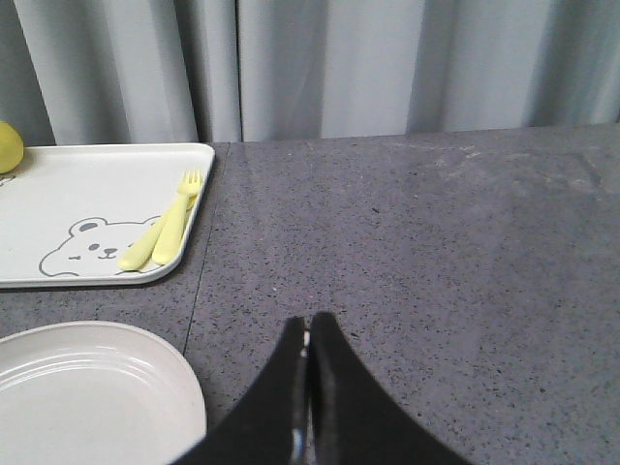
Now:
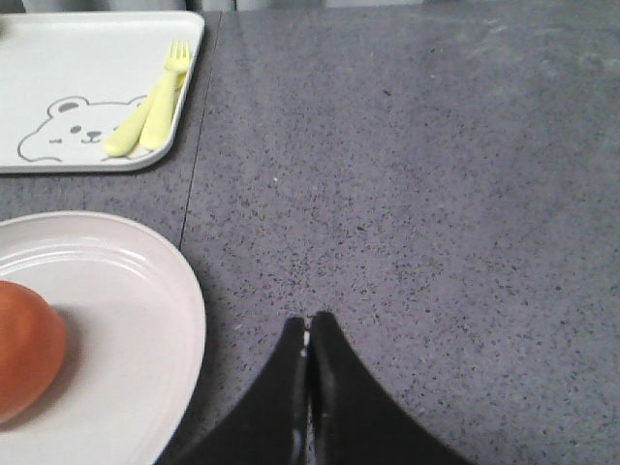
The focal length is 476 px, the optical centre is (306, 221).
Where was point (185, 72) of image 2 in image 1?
[196, 194]
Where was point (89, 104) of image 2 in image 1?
[107, 224]
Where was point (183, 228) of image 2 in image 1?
[187, 336]
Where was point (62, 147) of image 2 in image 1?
[80, 263]
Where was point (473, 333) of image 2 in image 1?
[464, 436]
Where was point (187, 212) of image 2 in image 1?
[191, 321]
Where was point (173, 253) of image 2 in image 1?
[176, 356]
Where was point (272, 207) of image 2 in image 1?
[271, 315]
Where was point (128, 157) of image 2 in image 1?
[140, 271]
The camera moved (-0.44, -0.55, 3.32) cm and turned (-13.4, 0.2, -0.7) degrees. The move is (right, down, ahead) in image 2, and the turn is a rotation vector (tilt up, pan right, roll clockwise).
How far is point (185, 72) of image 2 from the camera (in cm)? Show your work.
Same point in image 1: (196, 194)
Lens distortion: small
Without the rotation = (196, 194) rotated by (13.4, -0.2, 0.7) degrees = (191, 77)
Disparity in x = 191 - 185 = 6 px, too small to triangulate
Estimated depth ≈ 45.1 cm
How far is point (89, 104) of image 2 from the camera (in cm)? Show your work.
Same point in image 1: (107, 224)
Lens distortion: small
Without the rotation = (107, 224) rotated by (13.4, -0.2, 0.7) degrees = (100, 108)
Disparity in x = 100 - 89 = 11 px
Pixels from centre = 100 - 306 = -206 px
Depth = (focal length · move right - pixels from centre · move ahead) / disparity = (476 · (-0.44) - (-206) · 3.32) / 11 = (-209.44 - (-683.92)) / 11 = 474.48 / 11 = 43.1 cm
